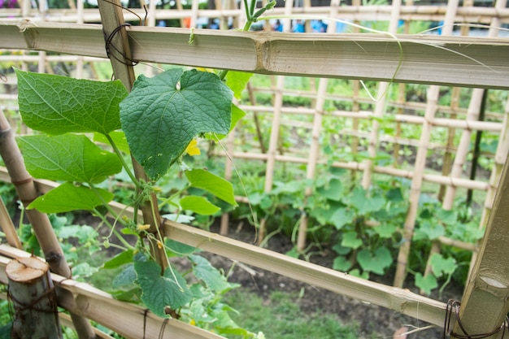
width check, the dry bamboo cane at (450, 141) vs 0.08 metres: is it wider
nope

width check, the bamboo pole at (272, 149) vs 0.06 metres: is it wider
nope

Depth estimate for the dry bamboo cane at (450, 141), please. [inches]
Roughly 118.3 inches.

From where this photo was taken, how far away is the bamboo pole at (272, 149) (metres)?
Approximately 3.208 metres.

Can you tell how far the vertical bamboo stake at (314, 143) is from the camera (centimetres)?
Approximately 303.4 centimetres.

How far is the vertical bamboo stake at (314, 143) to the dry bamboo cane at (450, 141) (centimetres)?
Approximately 66.4 centimetres.

